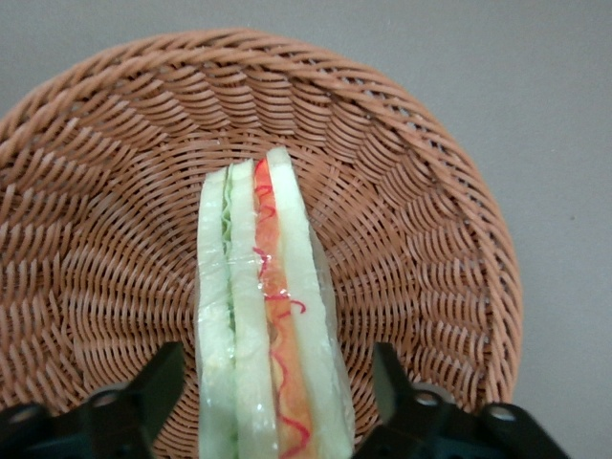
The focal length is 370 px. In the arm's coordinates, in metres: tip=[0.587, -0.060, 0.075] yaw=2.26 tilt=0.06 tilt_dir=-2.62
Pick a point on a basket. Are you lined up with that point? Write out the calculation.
Basket: pixel (420, 191)
Spot straight below the gripper: (281, 353)
Gap right in the image ≈ 0.071 m
Gap up in the image ≈ 0.069 m
Image right, in the arm's axes = (cos(yaw), sin(yaw)) = (cos(2.26), sin(2.26)) = (-0.636, 0.772)
Image up, in the arm's axes = (-sin(yaw), cos(yaw)) = (-0.772, -0.636)
Move = gap right × image right + gap up × image up = 0.071 × (-0.636, 0.772) + 0.069 × (-0.772, -0.636) = (-0.098, 0.011) m
Target = tip + move = (0.587, -0.060) + (-0.098, 0.011) = (0.489, -0.049) m
Distance to move = √((-0.098)² + 0.011²) = 0.099 m
Lined up (within 0.02 m)? 0.099 ≥ 0.02, so no
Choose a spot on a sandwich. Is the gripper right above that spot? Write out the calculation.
Sandwich: pixel (263, 316)
Spot straight below the gripper: (281, 353)
Gap right in the image ≈ -0.004 m
Gap up in the image ≈ 0.024 m
Image right, in the arm's axes = (cos(yaw), sin(yaw)) = (cos(2.26), sin(2.26)) = (-0.636, 0.772)
Image up, in the arm's axes = (-sin(yaw), cos(yaw)) = (-0.772, -0.636)
Move = gap right × image right + gap up × image up = -0.004 × (-0.636, 0.772) + 0.024 × (-0.772, -0.636) = (-0.016, -0.018) m
Target = tip + move = (0.587, -0.060) + (-0.016, -0.018) = (0.571, -0.078) m
Distance to move = √((-0.016)² + (-0.018)²) = 0.024 m
Lined up (within 0.02 m)? 0.024 ≥ 0.02, so no
